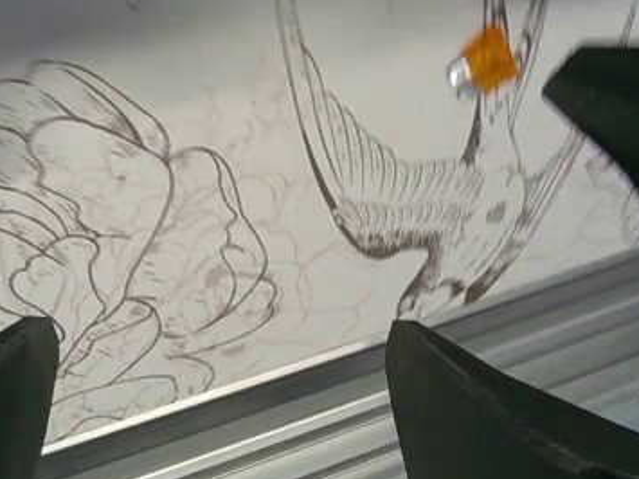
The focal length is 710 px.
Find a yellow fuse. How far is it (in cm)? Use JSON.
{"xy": [488, 63], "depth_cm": 20.8}
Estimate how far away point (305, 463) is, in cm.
29.6
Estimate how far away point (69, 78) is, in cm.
16.5
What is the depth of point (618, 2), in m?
0.214
